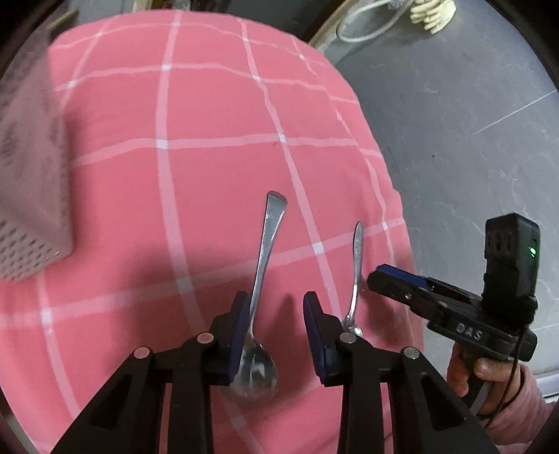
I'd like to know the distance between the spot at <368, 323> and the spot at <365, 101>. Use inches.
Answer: 31.4 inches.
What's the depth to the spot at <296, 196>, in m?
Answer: 0.173 meters.
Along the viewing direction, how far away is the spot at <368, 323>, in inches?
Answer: 7.1 inches.
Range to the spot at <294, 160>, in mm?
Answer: 181 millimeters.
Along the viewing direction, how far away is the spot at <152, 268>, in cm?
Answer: 11.3 centimeters.
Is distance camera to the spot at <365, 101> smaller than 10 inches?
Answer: No.
